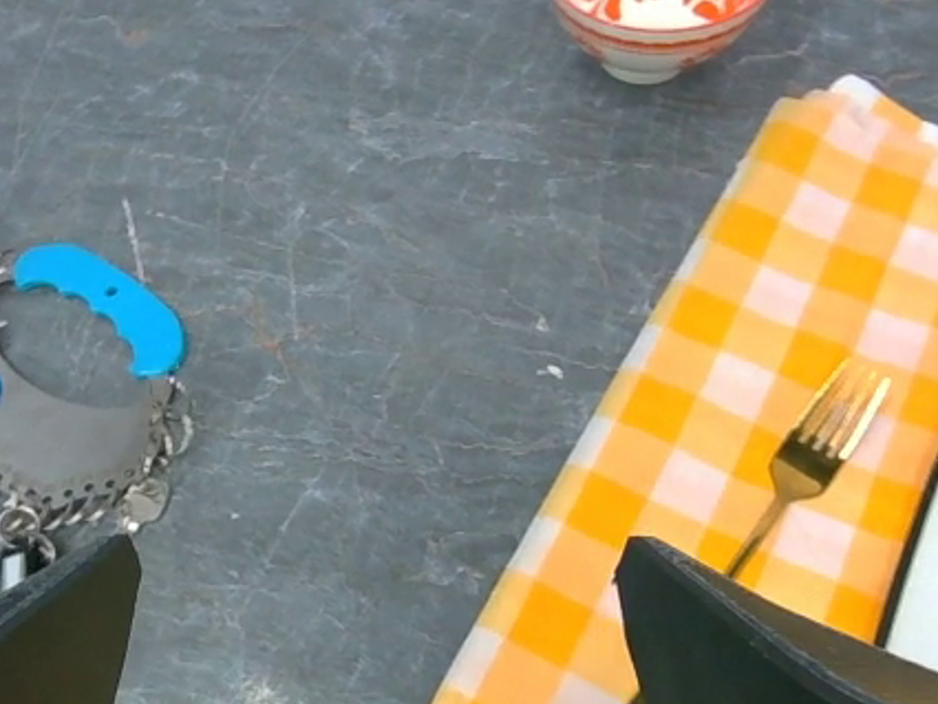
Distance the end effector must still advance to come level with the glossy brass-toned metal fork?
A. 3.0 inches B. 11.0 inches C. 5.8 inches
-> C
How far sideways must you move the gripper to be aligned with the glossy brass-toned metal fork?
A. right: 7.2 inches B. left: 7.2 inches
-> A
